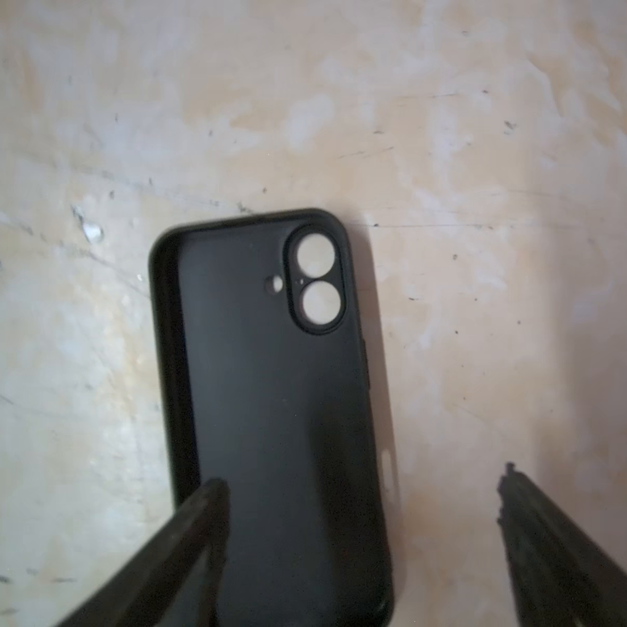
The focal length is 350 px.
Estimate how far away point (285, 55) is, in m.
0.143
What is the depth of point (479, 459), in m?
0.142
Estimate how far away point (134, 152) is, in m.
0.137
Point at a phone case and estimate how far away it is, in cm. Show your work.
Pixel: (265, 377)
Edges: (168, 438), (370, 414)
Apparent size = sqrt((370 - 168)^2 + (438 - 414)^2) = 203 px
Physical size ≈ 7.6 cm
Depth = focal length * physical size / apparent size = 350 * 7.6 / 203 = 13.1 cm
